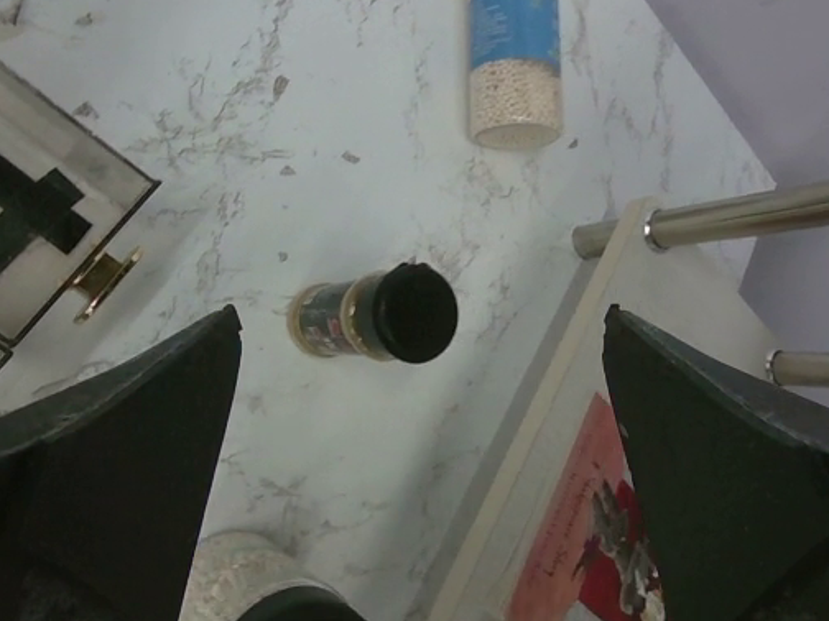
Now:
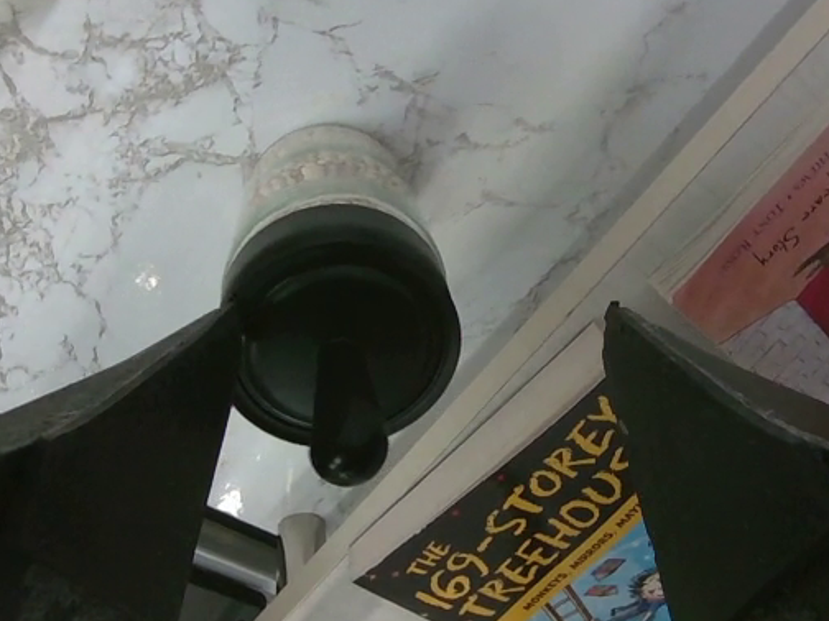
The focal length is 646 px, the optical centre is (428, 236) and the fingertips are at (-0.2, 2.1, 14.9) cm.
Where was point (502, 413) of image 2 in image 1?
out of view
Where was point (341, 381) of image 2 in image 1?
out of view
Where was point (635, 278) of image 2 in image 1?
[475, 608]
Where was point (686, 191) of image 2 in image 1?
[491, 536]
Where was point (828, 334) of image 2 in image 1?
out of view
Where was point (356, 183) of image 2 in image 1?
[265, 577]
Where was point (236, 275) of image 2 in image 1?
out of view
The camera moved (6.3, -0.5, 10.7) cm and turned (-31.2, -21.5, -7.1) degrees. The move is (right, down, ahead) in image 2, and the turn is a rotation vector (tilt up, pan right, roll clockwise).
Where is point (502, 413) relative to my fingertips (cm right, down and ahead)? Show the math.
Same point in image 1: out of view, so can't triangulate
Depth ≈ 23.1 cm
Right of the camera = (x − centre x) × depth / focal length = (502 − 428) × 23.1 / 646 = 2.6 cm
Down from the camera = (y − centre y) × depth / focal length = (413 − 236) × 23.1 / 646 = 6.3 cm
From the fingertips = (right, down, depth) − fingertips = (2.6, 6.3, 23.1) − (-0.2, 2.1, 14.9) = (2.8, 4.2, 8.2) cm
Between the fingers? no
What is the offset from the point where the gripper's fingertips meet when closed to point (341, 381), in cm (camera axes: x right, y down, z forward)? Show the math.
Same point in image 1: out of view, so can't triangulate
Depth ≈ 13.5 cm
Right of the camera = (x − centre x) × depth / focal length = (341 − 428) × 13.5 / 646 = -1.8 cm
Down from the camera = (y − centre y) × depth / focal length = (381 − 236) × 13.5 / 646 = 3.0 cm
From the fingertips = (right, down, depth) − fingertips = (-1.8, 3.0, 13.5) − (-0.2, 2.1, 14.9) = (-1.6, 0.9, -1.4) cm
Between the fingers? yes
